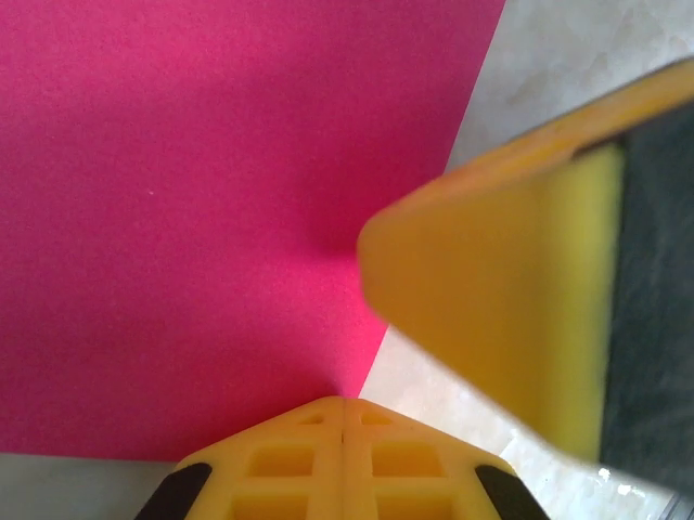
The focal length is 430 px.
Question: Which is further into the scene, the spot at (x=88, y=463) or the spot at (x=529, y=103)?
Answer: The spot at (x=529, y=103), it's more distant.

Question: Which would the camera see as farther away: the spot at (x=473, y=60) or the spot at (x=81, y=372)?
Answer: The spot at (x=473, y=60) is the more distant one.

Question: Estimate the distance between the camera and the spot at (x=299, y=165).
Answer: The spot at (x=299, y=165) sits about 0.082 metres away.

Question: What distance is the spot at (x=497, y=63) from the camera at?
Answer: Close to 0.111 metres.

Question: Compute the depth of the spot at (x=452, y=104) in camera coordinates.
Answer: The spot at (x=452, y=104) sits about 0.104 metres away.

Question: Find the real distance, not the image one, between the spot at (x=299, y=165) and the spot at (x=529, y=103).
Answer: Somewhere around 0.078 metres.

